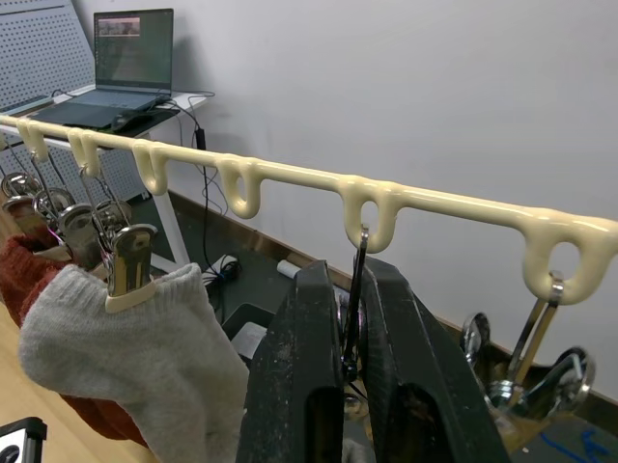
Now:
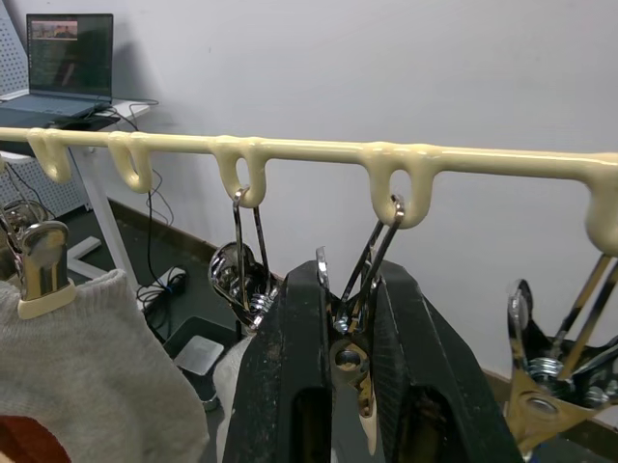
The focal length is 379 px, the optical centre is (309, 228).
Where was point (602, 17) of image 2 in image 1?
out of view
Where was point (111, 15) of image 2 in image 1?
[171, 10]
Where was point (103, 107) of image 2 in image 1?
[164, 100]
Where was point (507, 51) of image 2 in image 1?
[591, 31]
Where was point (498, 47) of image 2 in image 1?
[581, 27]
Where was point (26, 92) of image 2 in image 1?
[93, 87]
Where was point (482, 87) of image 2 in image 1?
[558, 71]
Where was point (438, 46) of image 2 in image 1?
[511, 29]
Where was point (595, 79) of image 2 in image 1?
out of view
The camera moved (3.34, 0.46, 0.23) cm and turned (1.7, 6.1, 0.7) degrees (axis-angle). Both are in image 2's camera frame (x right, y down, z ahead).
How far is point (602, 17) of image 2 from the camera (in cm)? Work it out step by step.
Same point in image 1: out of view, so can't triangulate
Estimated depth ≈ 51.3 cm
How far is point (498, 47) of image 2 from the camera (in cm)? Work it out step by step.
Same point in image 1: (581, 27)
Lens distortion: small
Corrected for the turn = (581, 27) rotated by (-1.7, -6.1, -0.7) degrees = (519, 51)
Parallax in x = 519 - 498 = 21 px
Pixels from centre = 519 - 309 = 210 px
Depth = (focal length × move right - pixels from centre × move ahead) / parallax = (379 × 3.34 - 210 × 0.23) / 21 = (1265.86 - 48.3) / 21 = 1217.56 / 21 = 58.0 cm
